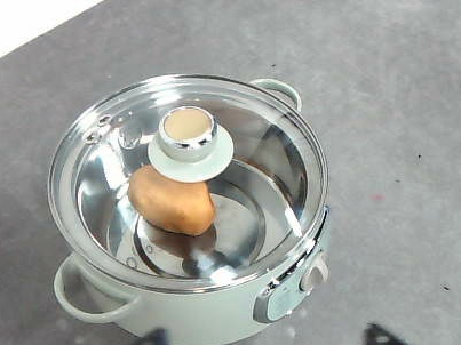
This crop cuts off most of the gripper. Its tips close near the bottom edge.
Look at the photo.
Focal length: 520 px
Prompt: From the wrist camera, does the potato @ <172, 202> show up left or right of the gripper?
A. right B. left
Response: B

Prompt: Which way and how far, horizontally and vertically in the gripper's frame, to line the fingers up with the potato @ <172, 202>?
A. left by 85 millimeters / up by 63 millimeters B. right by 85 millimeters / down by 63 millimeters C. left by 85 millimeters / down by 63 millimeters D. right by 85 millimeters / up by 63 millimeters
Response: C

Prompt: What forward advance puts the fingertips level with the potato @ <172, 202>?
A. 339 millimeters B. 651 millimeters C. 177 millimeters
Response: A

